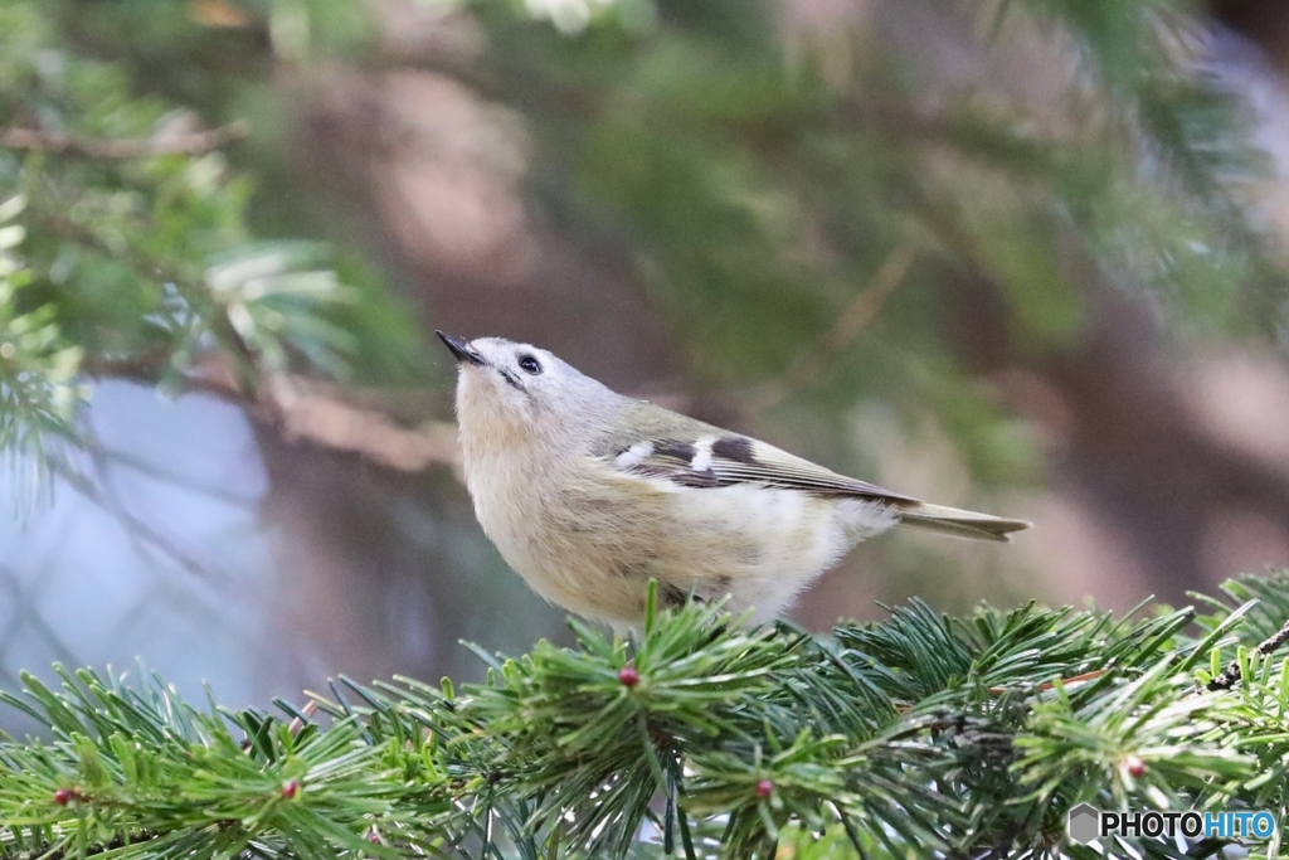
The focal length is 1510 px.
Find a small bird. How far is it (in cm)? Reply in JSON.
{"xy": [653, 496], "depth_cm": 22.1}
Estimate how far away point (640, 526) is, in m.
0.216
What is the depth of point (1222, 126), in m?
0.240
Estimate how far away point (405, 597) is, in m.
0.323
